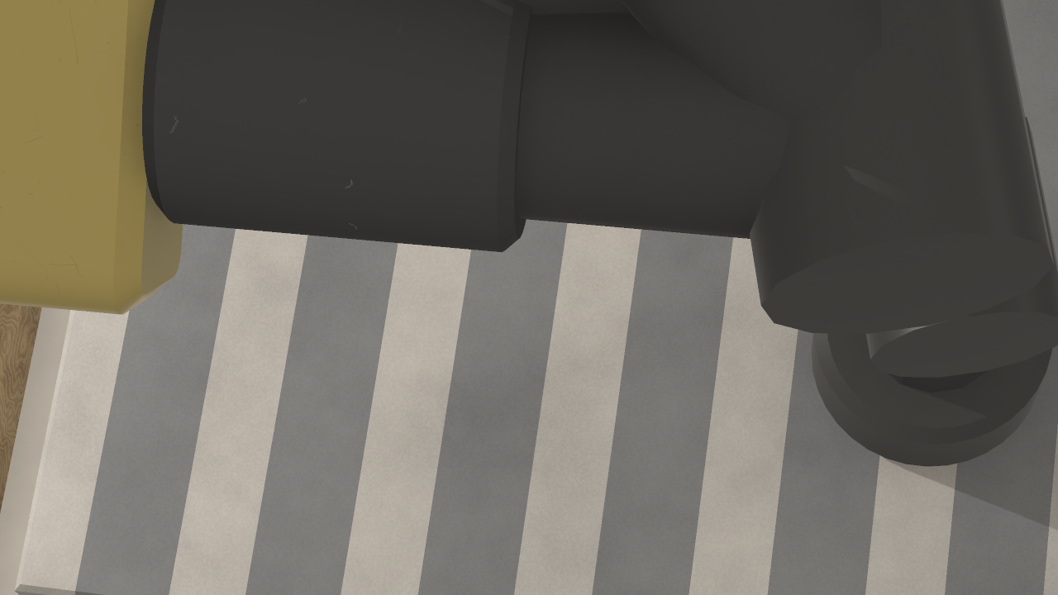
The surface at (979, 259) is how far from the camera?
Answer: 20.9 in
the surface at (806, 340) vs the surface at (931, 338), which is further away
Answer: the surface at (806, 340)
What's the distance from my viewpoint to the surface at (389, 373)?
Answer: 36.1 in
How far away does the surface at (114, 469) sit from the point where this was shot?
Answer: 36.0 in
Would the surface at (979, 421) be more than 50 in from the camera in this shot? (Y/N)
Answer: N
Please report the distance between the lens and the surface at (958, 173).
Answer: 20.4 in
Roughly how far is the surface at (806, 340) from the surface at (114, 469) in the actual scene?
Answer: 9.1 in
